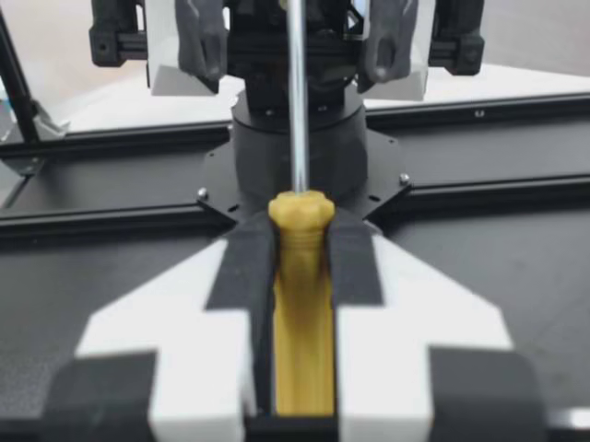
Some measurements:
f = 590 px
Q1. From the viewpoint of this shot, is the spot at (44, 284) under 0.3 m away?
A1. no

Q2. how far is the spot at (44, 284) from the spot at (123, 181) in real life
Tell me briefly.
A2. distance from the spot at (123, 181) to the spot at (44, 284) is roughly 0.171 m

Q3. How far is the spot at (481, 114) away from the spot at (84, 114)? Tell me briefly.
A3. Measured in 3D, the distance from the spot at (481, 114) to the spot at (84, 114) is 0.492 m.

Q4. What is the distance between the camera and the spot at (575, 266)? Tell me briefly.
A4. The estimated depth of the spot at (575, 266) from the camera is 0.486 m.

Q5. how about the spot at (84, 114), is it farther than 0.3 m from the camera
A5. yes

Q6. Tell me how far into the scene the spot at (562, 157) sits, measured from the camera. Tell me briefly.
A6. The z-distance from the camera to the spot at (562, 157) is 0.632 m.

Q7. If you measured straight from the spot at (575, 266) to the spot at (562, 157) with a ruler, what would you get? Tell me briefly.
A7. The spot at (575, 266) and the spot at (562, 157) sit about 0.191 m from each other.

